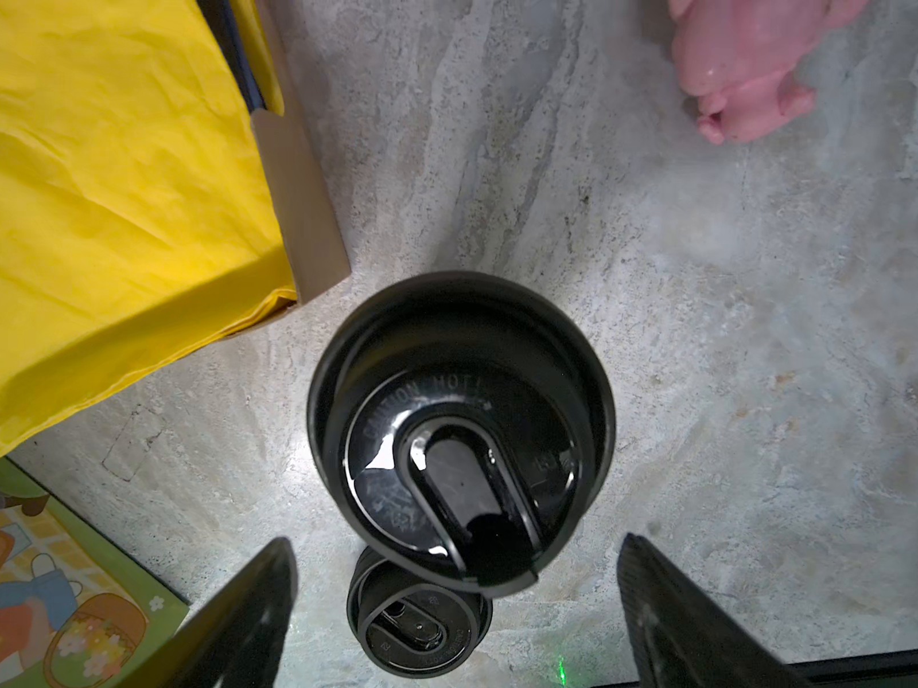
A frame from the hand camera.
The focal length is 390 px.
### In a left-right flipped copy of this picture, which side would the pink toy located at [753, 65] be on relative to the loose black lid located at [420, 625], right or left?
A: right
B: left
B: left

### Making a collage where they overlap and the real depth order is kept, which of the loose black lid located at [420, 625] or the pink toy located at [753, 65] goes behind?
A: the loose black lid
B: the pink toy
A: the loose black lid

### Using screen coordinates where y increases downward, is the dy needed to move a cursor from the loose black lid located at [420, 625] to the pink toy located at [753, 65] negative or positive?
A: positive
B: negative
B: negative

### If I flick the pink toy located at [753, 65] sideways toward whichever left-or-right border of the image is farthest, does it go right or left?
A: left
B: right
A: left

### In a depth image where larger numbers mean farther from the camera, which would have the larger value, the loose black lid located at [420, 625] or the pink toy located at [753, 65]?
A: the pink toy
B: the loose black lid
B: the loose black lid

